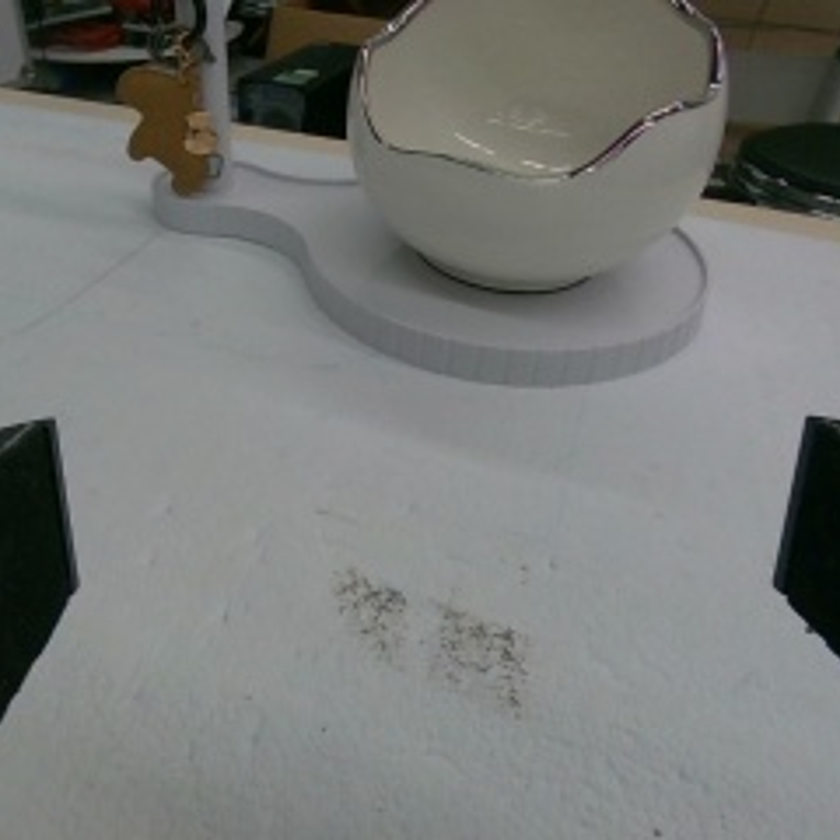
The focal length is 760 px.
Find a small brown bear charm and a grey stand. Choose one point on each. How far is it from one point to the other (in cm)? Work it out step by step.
Small brown bear charm: at (176, 124), depth ≈ 32.9 cm
Grey stand: at (512, 316), depth ≈ 27.9 cm
Difference in the image plane ≈ 16.2 cm
Depth difference = 32.9 - 27.9 = 5.0 cm
Distance = sqrt(difference in the image plane^2 + depth difference^2) = sqrt(16.2^2 + 5.0^2) = 17.0 cm
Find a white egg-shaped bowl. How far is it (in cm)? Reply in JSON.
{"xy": [540, 134], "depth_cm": 32.3}
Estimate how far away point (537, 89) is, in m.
0.318
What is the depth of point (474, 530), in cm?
21.5
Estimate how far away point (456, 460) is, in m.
0.238
